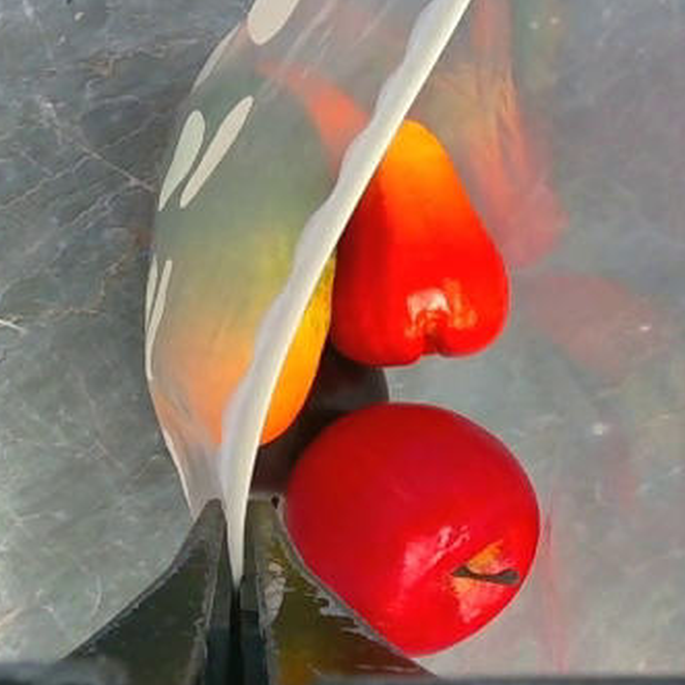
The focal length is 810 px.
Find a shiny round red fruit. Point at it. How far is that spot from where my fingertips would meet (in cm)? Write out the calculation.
Where the fingertips would meet: pixel (237, 512), depth ≈ 14.9 cm
Shiny round red fruit: pixel (410, 508), depth ≈ 23.6 cm
Ahead = object depth - fingertip depth = 23.6 - 14.9 = 8.7 cm
Right of the fingertips ≈ 4.9 cm
Down from the fingertips ≈ 1.0 cm
Straight-line distance = √(ahead² + right² + down²) = √(8.7² + 4.9² + 1.0²) = 10.0 cm
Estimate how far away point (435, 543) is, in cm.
23.2
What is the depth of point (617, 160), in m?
0.387
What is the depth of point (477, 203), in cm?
37.1
